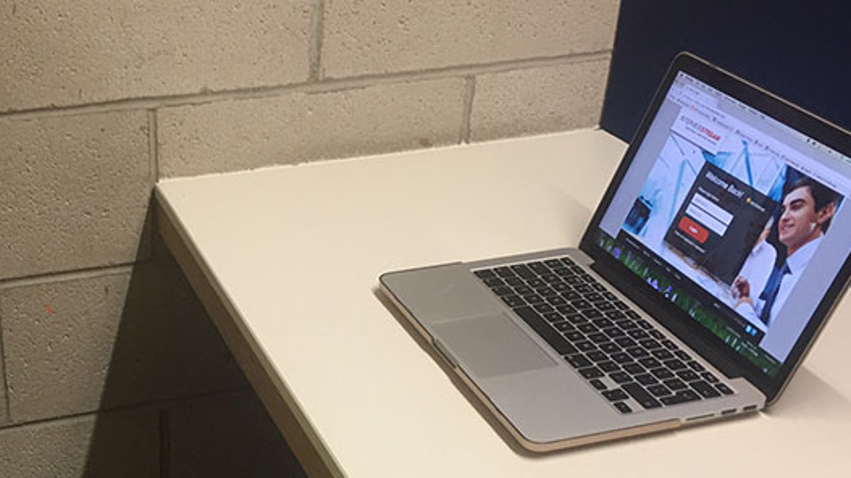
Input: Could you estimate how far the laptop keyboard at (603, 335) is from the camera? (Unit: m)
Output: 1.27 m
